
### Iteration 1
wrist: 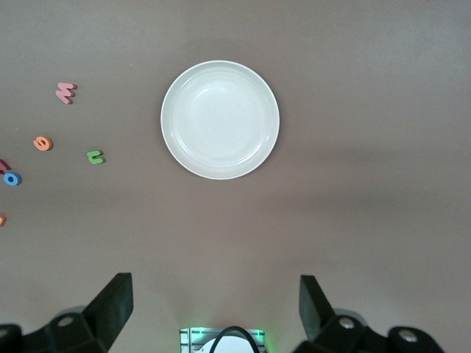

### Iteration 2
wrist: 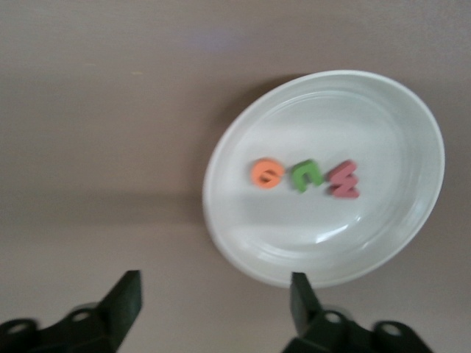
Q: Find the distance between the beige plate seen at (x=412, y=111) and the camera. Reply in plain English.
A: Close to 21.5 centimeters.
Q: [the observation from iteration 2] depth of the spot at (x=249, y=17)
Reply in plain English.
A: The spot at (x=249, y=17) sits about 20.0 centimeters away.
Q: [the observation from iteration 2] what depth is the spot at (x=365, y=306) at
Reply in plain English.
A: 32.9 centimeters or so.
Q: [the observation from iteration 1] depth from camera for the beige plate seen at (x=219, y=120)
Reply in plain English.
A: 49.5 centimeters.
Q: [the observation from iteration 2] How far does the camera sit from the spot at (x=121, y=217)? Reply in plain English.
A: Close to 26.2 centimeters.
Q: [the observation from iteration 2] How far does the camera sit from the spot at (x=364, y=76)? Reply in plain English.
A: The spot at (x=364, y=76) sits about 20.1 centimeters away.
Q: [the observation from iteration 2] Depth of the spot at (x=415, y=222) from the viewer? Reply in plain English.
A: Approximately 25.8 centimeters.
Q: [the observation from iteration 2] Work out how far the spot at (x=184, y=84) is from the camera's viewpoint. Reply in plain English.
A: Its depth is about 21.6 centimeters.
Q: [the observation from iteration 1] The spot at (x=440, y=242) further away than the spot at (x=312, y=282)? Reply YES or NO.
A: YES
